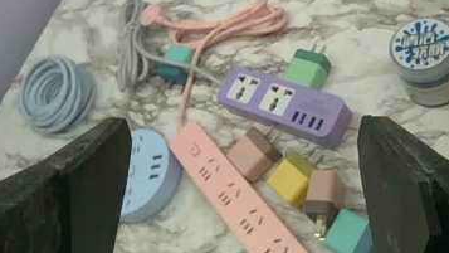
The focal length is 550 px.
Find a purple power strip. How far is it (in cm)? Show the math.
Position in the image: (279, 103)
Edge pixels: (278, 125), (293, 84)
Apparent size = √((293 - 278)² + (125 - 84)²) = 44 px
Actual size ≈ 5.0 cm
Distance from the camera = focal length × actual size / apparent size = 550 × 5.0 / 44 = 62.5 cm
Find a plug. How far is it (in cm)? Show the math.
Position in the image: (253, 155)
Edge pixels: (238, 170), (267, 141)
Apparent size = √((267 - 238)² + (170 - 141)²) = 41 px
Actual size ≈ 4.5 cm
Distance from the camera = focal length × actual size / apparent size = 550 × 4.5 / 41 = 60.4 cm
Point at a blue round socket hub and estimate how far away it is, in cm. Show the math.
Position in the image: (154, 174)
Edge pixels: (147, 219), (159, 134)
Apparent size = √((159 - 147)² + (219 - 134)²) = 86 px
Actual size ≈ 9.8 cm
Distance from the camera = focal length × actual size / apparent size = 550 × 9.8 / 86 = 62.7 cm
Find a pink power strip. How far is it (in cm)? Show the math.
Position in the image: (276, 249)
Edge pixels: (224, 220), (256, 192)
Apparent size = √((256 - 224)² + (220 - 192)²) = 43 px
Actual size ≈ 4.4 cm
Distance from the camera = focal length × actual size / apparent size = 550 × 4.4 / 43 = 56.3 cm
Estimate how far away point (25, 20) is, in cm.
96.2
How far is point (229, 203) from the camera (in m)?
0.568
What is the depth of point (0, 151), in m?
0.813
